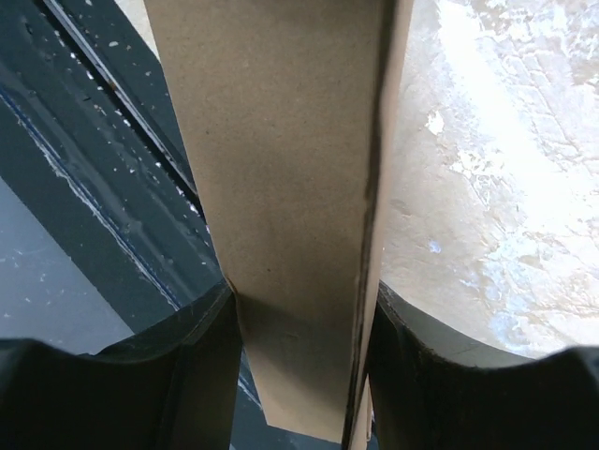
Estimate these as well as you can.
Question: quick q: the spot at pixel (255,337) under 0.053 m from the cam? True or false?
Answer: False

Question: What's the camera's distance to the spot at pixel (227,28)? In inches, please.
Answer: 2.6

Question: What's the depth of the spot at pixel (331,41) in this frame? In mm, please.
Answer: 61

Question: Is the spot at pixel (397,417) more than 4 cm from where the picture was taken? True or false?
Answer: True

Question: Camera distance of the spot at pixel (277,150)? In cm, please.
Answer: 7.7

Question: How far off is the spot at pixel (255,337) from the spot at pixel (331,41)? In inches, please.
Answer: 3.7

